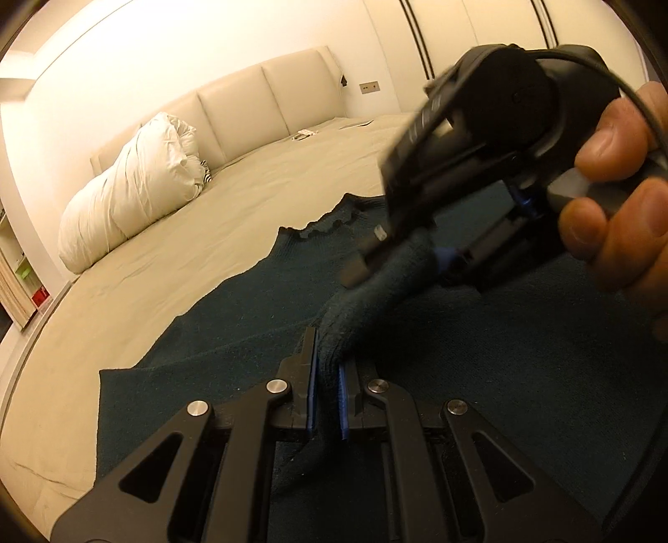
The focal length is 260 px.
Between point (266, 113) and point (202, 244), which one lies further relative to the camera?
point (266, 113)

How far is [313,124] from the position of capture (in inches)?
58.63

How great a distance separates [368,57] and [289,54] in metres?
0.668

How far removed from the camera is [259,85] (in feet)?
4.199

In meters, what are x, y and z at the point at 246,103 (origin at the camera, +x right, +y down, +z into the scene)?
(-0.510, -1.023, 1.297)

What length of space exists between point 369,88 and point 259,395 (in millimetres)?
2158

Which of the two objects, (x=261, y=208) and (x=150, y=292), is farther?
(x=261, y=208)

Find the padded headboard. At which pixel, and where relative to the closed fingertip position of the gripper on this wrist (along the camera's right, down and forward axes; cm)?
(259, 100), offset (-43.6, -108.4, 118.6)

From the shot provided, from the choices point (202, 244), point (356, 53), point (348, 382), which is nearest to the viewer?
point (348, 382)

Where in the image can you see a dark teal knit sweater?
[234, 334]

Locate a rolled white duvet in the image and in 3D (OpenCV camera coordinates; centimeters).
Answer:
[129, 187], at (-76.6, -31.8, 73.9)

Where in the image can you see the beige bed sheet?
(208, 217)

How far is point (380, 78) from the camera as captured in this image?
63.98 inches

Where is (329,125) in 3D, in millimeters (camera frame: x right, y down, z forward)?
(-1, -821, 1310)

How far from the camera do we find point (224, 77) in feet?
3.979

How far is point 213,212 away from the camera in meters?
0.539

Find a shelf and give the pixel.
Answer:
(25,275)

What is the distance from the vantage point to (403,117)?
0.884m

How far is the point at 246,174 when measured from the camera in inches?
32.97

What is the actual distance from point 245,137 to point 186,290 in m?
1.432

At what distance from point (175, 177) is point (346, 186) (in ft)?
2.618

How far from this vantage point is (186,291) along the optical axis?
26.5 centimetres
